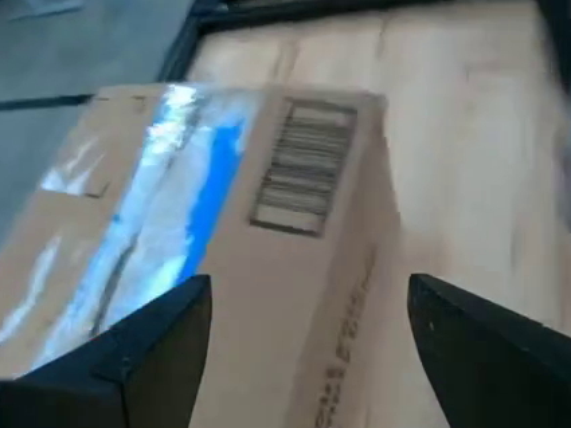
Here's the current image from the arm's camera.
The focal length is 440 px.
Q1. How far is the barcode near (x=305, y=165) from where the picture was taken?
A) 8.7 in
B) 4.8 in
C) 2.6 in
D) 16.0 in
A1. A

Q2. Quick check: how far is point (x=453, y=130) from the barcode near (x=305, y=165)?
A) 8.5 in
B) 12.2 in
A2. A

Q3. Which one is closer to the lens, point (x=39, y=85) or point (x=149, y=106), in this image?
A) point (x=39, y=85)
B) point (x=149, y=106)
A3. B

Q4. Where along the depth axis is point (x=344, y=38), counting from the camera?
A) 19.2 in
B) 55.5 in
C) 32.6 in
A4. A

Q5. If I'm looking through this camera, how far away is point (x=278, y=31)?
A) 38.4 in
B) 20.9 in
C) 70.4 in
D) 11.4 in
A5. B

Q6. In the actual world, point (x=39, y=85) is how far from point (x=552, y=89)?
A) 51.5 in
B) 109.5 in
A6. B

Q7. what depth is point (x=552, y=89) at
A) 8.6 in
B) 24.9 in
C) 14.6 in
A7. C

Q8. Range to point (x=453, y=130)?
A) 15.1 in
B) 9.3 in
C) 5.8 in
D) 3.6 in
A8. A

